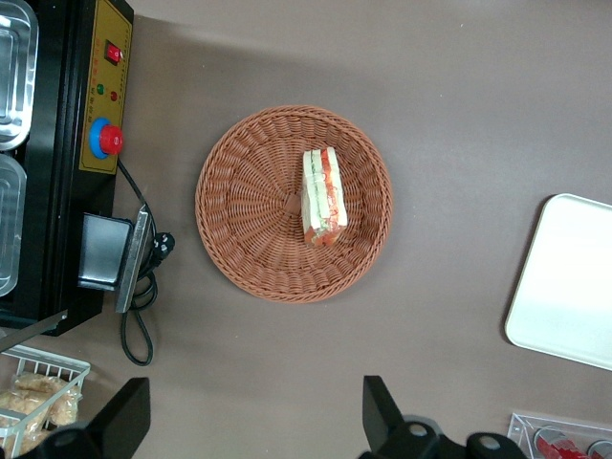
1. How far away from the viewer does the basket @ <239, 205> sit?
Approx. 58.8 centimetres.
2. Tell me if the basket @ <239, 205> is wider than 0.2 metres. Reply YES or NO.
YES.
